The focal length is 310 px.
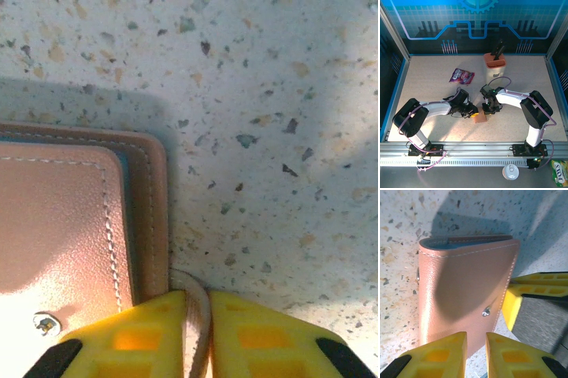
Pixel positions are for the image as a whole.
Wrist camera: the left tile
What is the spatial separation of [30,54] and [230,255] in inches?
2.76

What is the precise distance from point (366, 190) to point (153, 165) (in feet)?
0.161

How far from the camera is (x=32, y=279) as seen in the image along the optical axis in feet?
0.294

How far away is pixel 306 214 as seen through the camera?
7.3cm

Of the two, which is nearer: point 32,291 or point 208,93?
point 208,93

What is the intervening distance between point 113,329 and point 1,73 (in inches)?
2.62

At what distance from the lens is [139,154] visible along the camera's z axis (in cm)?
7.5

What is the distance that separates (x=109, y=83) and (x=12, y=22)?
0.025 metres

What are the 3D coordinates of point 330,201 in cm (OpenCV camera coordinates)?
(3.3, 0.3, 7.1)

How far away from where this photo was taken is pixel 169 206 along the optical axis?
0.081 m

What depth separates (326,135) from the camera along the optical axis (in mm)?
65

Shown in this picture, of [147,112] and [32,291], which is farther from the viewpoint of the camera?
[32,291]

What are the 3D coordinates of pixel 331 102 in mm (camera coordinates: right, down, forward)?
(29, -17, 62)

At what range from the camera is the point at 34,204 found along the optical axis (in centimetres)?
7.6

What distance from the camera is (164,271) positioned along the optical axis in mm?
86

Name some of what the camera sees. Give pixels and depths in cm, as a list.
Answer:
- card holder (26, 212): 7.7 cm

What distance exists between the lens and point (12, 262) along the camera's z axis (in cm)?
8.7

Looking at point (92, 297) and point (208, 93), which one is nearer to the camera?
point (208, 93)
